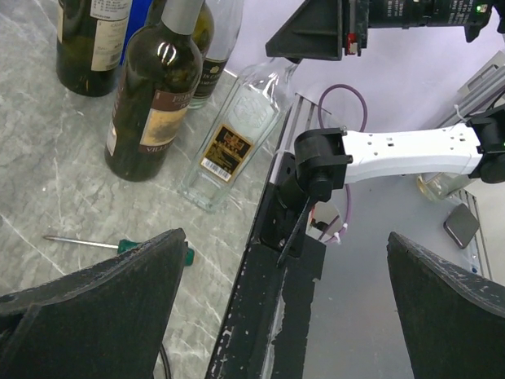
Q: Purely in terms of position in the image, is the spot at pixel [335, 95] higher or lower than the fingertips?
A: Higher
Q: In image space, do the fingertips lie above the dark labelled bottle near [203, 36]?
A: No
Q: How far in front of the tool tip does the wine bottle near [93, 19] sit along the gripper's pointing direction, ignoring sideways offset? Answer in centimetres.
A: 33.3 centimetres
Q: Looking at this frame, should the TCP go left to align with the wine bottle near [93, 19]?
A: Yes
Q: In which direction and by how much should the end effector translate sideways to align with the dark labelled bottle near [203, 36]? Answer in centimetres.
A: Left by 10.7 centimetres
